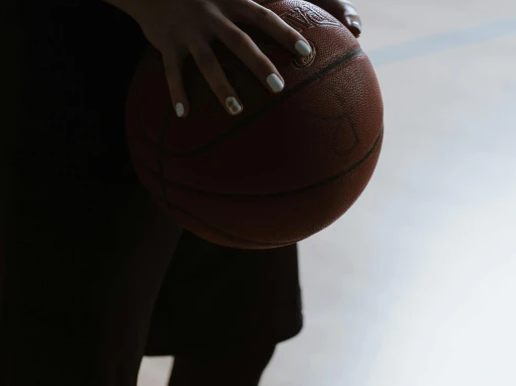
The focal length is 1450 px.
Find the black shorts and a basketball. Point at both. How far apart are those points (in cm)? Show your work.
Black shorts: at (111, 284), depth ~ 142.0 cm
Basketball: at (264, 140), depth ~ 132.8 cm
Gap in the image plane ~ 19.9 cm
Depth gap = 142.0 - 132.8 = 9.2 cm
Straight-line distance = sqrt(gap in the image plane**2 + depth gap**2) = sqrt(19.9**2 + 9.2**2) = 21.9 cm
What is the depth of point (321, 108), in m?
1.344
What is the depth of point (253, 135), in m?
1.324
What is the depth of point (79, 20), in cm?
136.2
